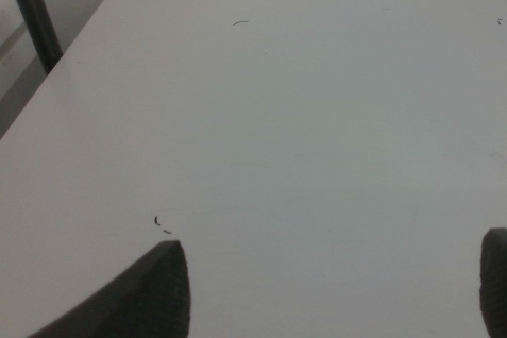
what's the forward distance to the dark post at x=29, y=9 from the fingertips along the gripper's pointing direction
Answer in millimetres. Tell me briefly.
=> Looks like 287 mm.
What direction, left or right, puts the gripper in line with the dark post at x=29, y=9? Tell me briefly.
=> Going by the photo, left.
For pointing straight at the dark post at x=29, y=9, is the needed shift up or down in the camera frame? Answer in a sentence.
=> I'd say up.
